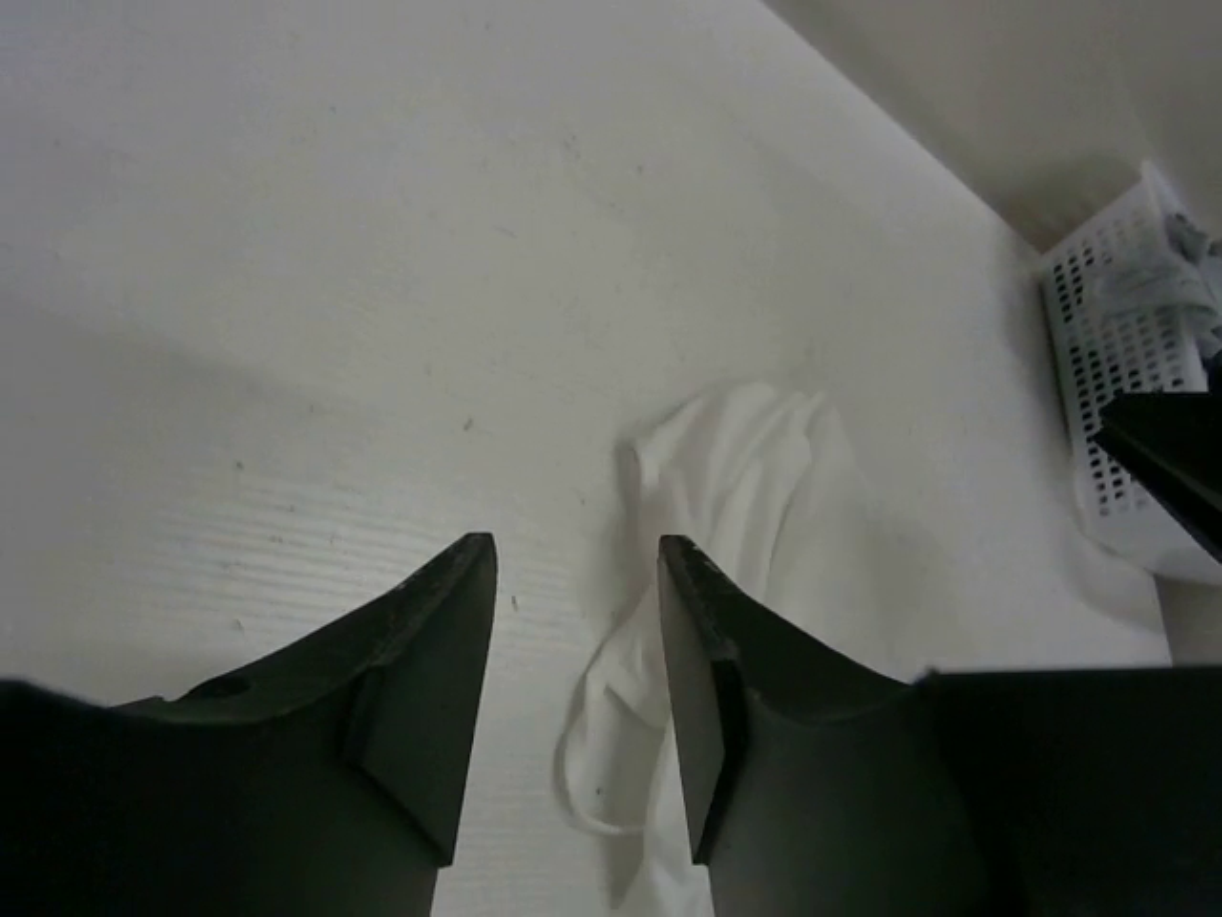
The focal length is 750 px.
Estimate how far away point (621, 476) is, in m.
0.306
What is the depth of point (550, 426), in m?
0.290
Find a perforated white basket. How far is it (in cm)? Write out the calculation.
Location: (1117, 354)
Edges: (1062, 389), (1202, 371)
Apparent size = √((1202 − 1062)² + (389 − 371)²) = 141 px
True size ≈ 10.4 cm
Distance = focal length × true size / apparent size = 750 × 10.4 / 141 = 55.3 cm
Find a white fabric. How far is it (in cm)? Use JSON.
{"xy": [749, 472], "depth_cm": 35.7}
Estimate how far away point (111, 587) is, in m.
0.190
